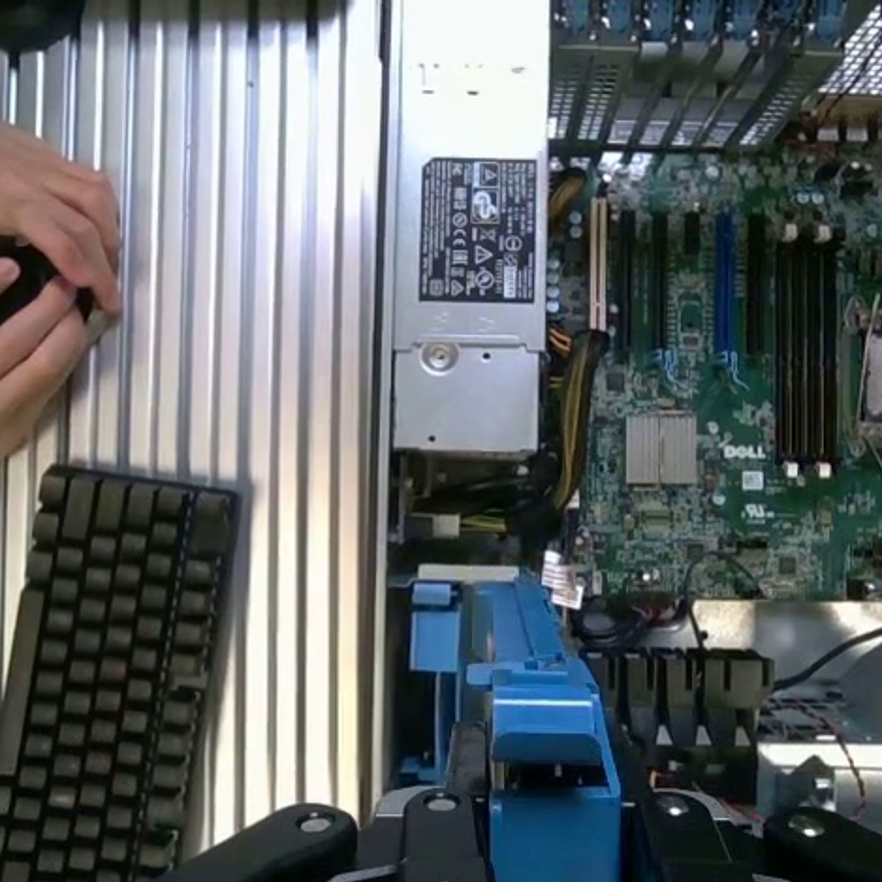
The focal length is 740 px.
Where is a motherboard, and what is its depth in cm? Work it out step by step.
Location: (817, 399)
Endpoints: (798, 147), (798, 598)
Size in pixels = 598 - 147 = 451 px
Actual size ≈ 28.5 cm
Depth = focal length * actual size / size in pixels = 740 * 28.5 / 451 = 46.8 cm
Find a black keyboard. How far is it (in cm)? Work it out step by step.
Location: (128, 565)
Endpoints: (8, 679), (201, 713)
Size in pixels = sqrt((201 - 8)^2 + (713 - 679)^2) = 196 px
Actual size ≈ 11.9 cm
Depth = focal length * actual size / size in pixels = 740 * 11.9 / 196 = 44.9 cm
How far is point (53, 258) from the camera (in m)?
0.428
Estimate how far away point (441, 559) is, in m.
0.381
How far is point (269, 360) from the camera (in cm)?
48.5
